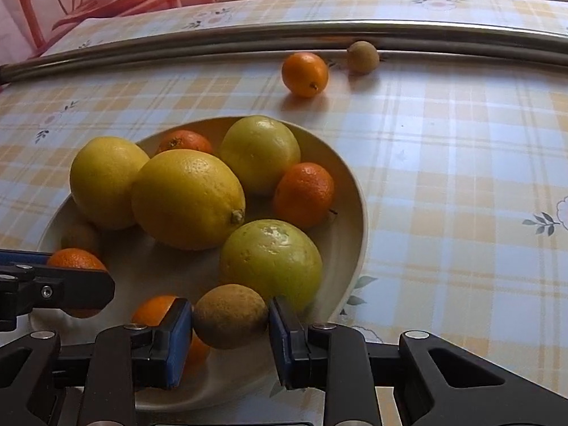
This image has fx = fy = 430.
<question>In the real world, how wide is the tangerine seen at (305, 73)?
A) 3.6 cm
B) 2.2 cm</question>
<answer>A</answer>
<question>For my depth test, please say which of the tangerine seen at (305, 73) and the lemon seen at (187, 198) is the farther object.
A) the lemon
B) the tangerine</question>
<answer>B</answer>
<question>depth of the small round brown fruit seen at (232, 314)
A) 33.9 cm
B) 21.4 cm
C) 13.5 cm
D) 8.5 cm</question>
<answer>C</answer>
